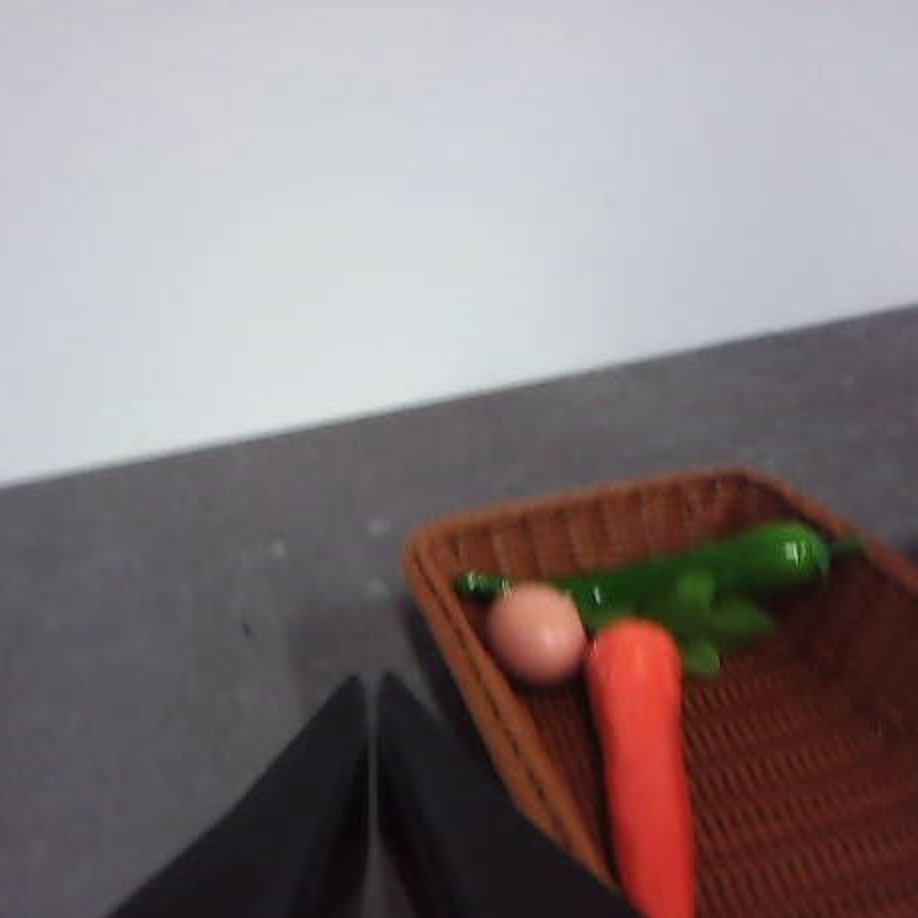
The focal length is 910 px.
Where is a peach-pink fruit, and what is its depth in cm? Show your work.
Position in the image: (537, 633)
Edge pixels: (537, 583), (537, 685)
Span in pixels = 685 - 583 = 102 px
True span ≈ 4.5 cm
Depth = focal length · true span / span in pixels = 910 · 4.5 / 102 = 40.1 cm
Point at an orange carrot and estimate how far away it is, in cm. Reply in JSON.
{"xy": [649, 771], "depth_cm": 32.1}
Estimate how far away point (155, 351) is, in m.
0.705
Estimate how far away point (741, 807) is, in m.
0.338
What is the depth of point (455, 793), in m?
0.088
